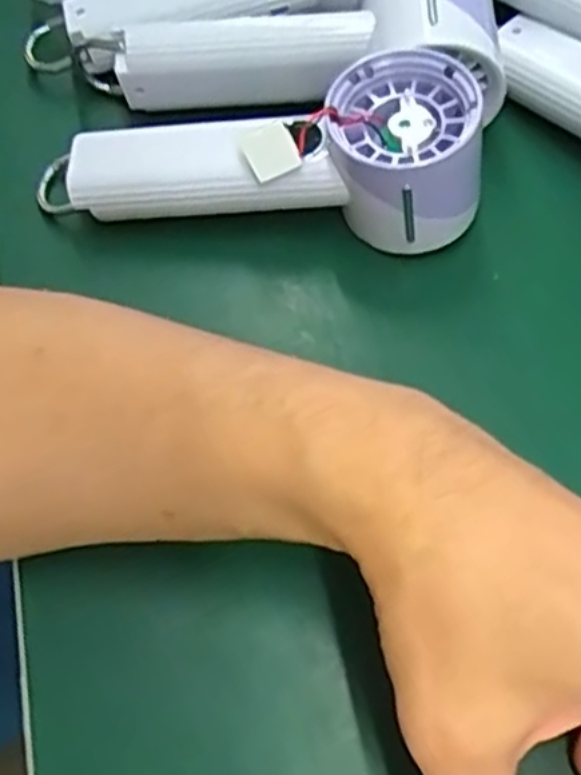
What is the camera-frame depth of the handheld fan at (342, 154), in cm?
36.7
